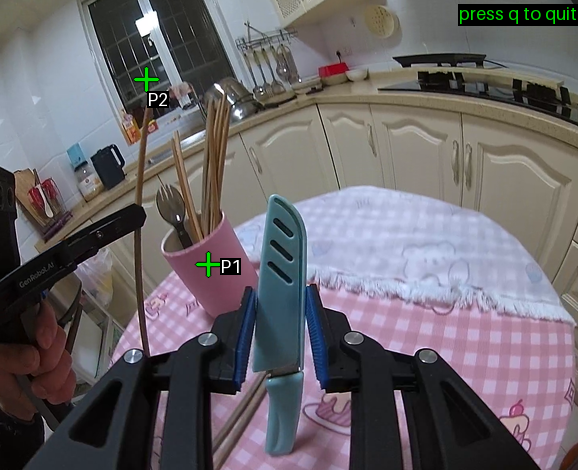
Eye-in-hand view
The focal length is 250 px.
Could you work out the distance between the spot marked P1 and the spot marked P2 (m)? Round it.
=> About 1.73 metres.
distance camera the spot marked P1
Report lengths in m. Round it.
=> About 0.23 metres.
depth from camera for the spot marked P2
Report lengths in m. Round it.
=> About 1.23 metres.
